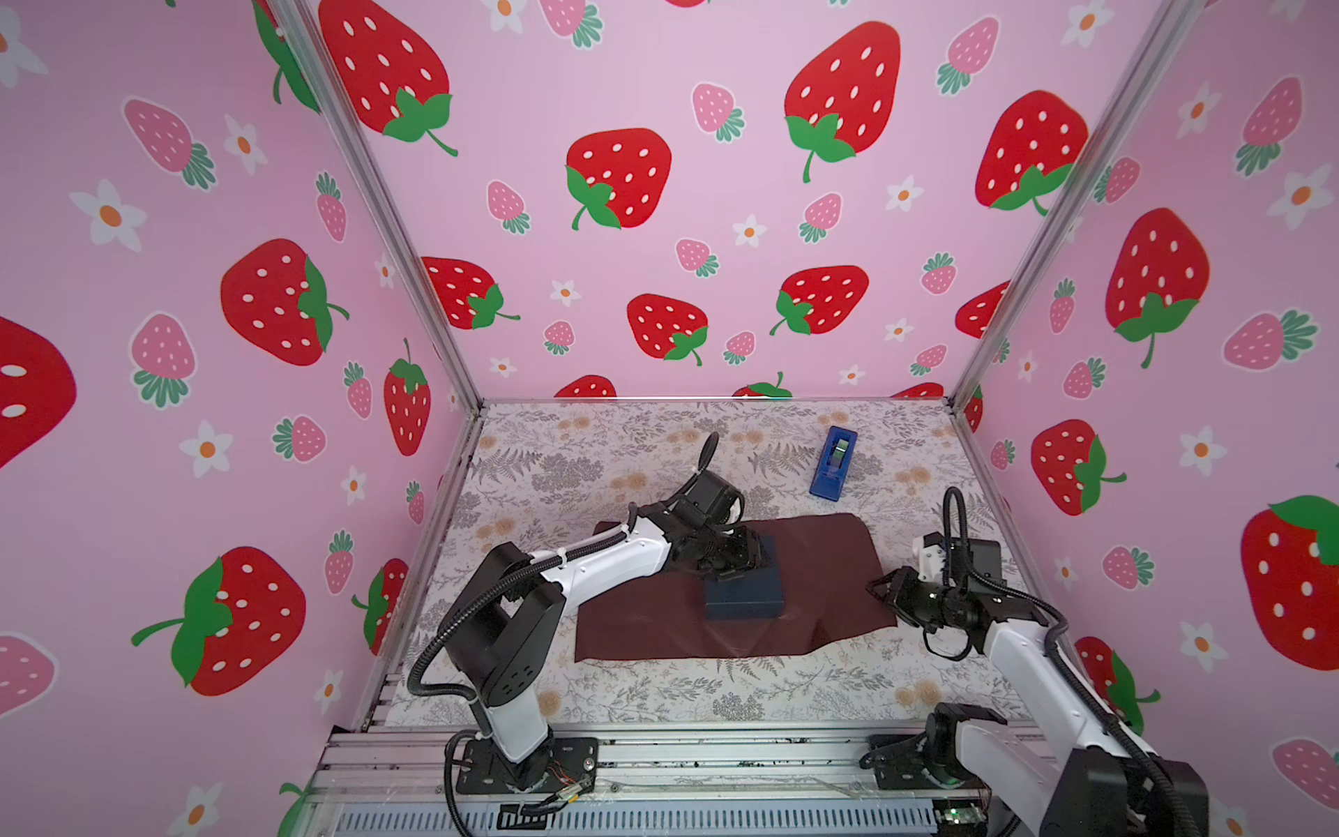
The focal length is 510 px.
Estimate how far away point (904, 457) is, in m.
1.141
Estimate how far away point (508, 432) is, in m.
1.184
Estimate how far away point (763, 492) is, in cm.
107.4
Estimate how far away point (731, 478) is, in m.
1.096
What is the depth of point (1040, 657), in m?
0.535
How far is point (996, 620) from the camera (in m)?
0.590
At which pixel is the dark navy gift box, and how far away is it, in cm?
(738, 598), 84.1 cm
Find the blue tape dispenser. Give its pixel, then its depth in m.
(830, 474), 1.020 m
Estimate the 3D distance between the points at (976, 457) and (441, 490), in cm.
122.8
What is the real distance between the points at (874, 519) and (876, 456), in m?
0.169
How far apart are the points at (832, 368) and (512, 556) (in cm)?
93.7
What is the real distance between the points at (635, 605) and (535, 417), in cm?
54.0
